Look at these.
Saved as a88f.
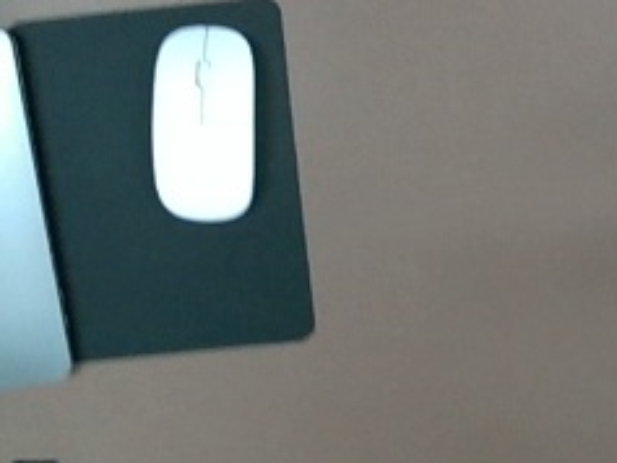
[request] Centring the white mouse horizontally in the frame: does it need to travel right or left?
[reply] right
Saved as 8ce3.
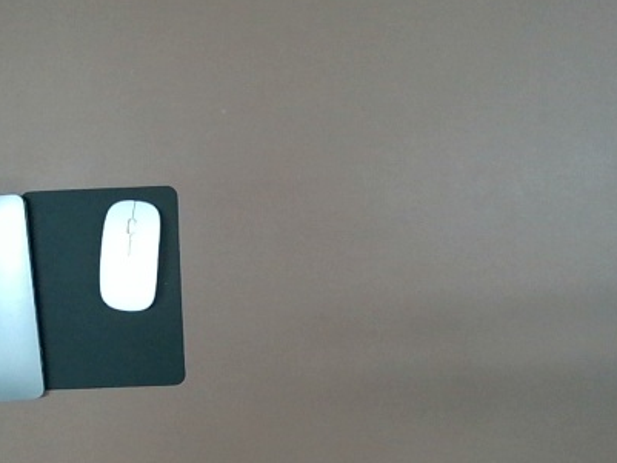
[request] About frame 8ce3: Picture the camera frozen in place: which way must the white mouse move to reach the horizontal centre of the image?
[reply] right
